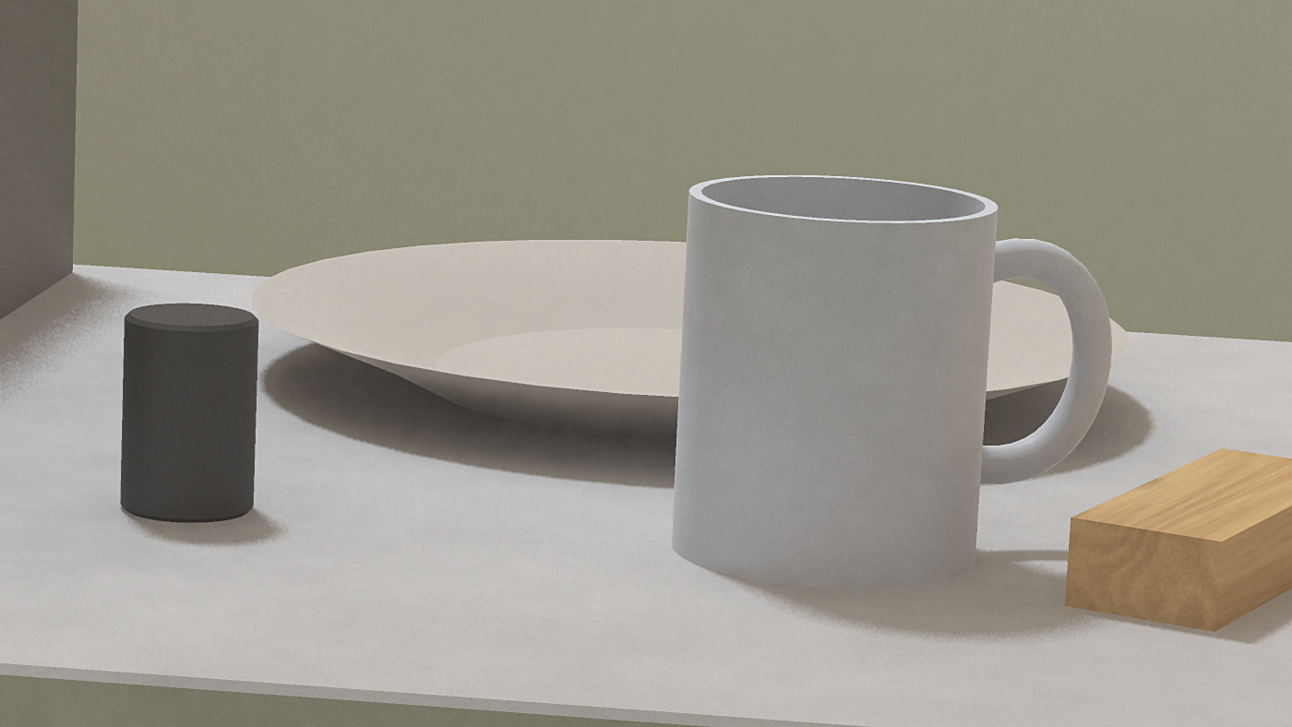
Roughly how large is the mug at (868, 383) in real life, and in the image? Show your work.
True span ≈ 11.2 cm
Opposite edges: (680, 374), (1103, 395)
Span in pixels = √((1103 - 680)² + (395 - 374)²) = 424 px
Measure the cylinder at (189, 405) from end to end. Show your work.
True span ≈ 5.6 cm
Opposite edges: (187, 522), (191, 304)
Span in pixels = √((191 - 187)² + (522 - 304)²) = 218 px
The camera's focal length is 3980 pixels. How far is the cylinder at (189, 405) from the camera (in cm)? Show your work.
Depth = focal length · true span / span in pixels = 3980 · 5.6 / 218 = 102.2 cm
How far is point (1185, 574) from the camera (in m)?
0.94
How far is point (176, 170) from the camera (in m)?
4.00
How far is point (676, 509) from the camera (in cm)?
98.7
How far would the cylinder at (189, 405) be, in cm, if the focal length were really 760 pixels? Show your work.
Depth = focal length · true span / span in pixels = 760 · 5.6 / 218 = 19.5 cm
